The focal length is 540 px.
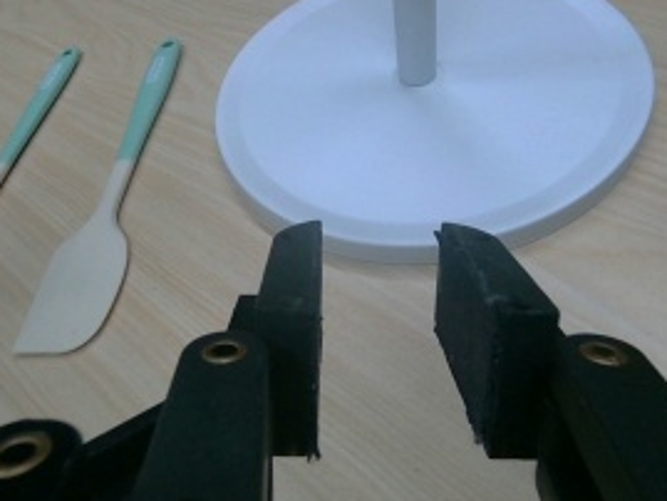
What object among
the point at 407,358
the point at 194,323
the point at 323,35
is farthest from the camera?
the point at 323,35

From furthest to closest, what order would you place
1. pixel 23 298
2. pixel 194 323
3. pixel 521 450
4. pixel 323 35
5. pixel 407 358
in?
pixel 323 35
pixel 23 298
pixel 194 323
pixel 407 358
pixel 521 450

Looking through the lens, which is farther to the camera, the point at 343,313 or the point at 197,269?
the point at 197,269

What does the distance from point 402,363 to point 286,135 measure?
125 millimetres

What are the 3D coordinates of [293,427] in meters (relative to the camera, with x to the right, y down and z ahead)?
(-0.006, 0.025, 0.076)

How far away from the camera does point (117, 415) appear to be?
204mm

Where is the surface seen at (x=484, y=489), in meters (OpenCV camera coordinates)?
(0.047, 0.074, 0.168)

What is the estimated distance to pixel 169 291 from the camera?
23.2cm

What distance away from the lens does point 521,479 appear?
16.8cm

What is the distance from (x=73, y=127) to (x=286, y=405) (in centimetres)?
29.1

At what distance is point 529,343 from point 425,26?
197mm

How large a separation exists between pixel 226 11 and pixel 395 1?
0.162 metres

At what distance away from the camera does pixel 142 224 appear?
257 millimetres

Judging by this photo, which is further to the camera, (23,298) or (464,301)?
(23,298)

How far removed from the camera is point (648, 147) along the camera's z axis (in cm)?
22.9

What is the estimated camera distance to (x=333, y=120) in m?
0.259

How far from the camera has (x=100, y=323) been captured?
0.747 ft

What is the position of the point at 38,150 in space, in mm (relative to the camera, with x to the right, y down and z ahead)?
(-168, -57, 304)

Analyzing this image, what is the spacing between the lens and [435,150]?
23.6cm

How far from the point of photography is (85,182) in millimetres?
281

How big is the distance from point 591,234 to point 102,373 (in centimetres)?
20.1

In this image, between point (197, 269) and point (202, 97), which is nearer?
point (197, 269)
